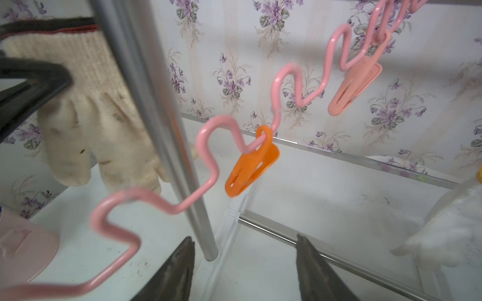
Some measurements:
(1) Give the horizontal offset in the image from the fingertips to the cream knit glove seen at (89, 119). I need it in centimetres. Count right as positive.
Solution: -13.8
(2) find the forward offset of the cream knit glove seen at (89, 119) from the fingertips along the approach axis
I need it in centimetres.
Solution: 8.1
(3) As the gripper's camera sees it, which way, up or down, to aim at the cream knit glove seen at (89, 119)?
Solution: up
